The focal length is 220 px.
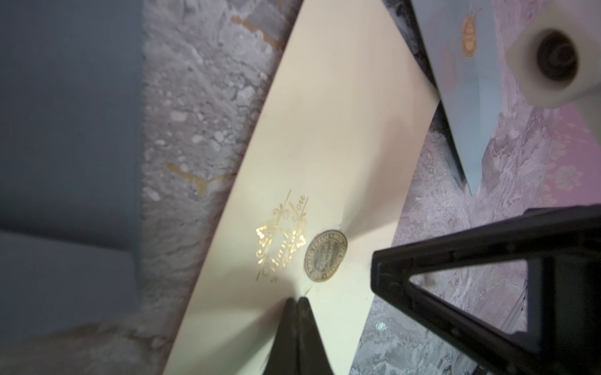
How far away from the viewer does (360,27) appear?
3.78 inches

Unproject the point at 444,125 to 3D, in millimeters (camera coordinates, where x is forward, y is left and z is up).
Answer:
(160, -106, 43)

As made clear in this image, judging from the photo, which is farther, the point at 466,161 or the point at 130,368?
the point at 466,161

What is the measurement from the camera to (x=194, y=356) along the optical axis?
0.08 meters

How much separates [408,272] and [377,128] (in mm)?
67

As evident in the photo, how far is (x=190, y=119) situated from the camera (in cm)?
6.4

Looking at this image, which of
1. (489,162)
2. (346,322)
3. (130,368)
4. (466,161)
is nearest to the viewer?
(130,368)

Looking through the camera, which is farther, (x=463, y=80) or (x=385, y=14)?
(x=463, y=80)

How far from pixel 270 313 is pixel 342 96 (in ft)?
0.31

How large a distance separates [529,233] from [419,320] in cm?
4.7

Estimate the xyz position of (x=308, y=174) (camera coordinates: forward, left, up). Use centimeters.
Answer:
(9.2, -0.3, 0.5)

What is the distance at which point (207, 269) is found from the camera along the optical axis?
0.07m

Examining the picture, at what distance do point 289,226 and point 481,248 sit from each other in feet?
0.23

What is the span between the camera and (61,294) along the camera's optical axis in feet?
0.17

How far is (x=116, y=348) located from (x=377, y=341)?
15.1 cm

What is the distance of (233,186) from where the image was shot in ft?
0.25

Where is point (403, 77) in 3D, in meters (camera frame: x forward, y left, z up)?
(0.120, -0.057, 0.057)

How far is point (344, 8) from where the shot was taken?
89mm

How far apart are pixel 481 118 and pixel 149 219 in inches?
10.01

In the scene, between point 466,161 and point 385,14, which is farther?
point 466,161

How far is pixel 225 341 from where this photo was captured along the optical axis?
0.268ft

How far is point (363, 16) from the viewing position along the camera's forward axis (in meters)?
0.10

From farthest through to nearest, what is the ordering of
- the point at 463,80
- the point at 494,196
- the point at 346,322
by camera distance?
the point at 494,196 > the point at 463,80 > the point at 346,322
